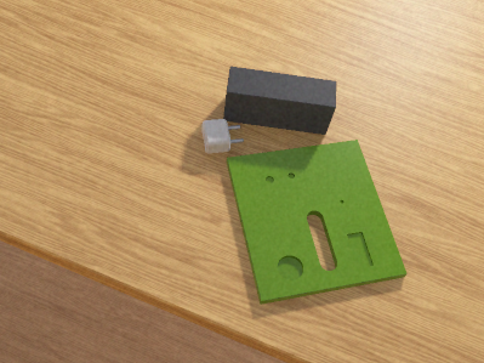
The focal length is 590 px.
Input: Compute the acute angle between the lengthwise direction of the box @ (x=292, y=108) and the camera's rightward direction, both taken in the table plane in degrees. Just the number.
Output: 6
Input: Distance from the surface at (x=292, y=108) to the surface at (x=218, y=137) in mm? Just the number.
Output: 90
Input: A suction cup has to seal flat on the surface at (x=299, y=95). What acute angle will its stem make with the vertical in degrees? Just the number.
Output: 1
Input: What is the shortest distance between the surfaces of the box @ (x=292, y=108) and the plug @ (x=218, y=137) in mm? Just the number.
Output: 10
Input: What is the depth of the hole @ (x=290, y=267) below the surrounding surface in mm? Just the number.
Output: 5
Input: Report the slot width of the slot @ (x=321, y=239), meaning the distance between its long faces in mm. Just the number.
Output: 19
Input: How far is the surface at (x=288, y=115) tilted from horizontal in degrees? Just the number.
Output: 90
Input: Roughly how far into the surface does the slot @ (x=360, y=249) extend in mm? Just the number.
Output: 3
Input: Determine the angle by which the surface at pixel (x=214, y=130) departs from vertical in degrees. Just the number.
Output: 90
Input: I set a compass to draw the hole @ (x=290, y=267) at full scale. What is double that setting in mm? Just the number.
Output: 27
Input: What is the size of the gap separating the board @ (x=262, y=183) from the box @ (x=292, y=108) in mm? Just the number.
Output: 18
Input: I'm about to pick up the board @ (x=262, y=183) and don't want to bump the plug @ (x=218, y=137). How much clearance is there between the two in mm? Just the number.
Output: 11
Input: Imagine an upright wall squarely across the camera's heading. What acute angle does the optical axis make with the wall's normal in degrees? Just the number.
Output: 60
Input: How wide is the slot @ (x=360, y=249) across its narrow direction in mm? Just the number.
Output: 18
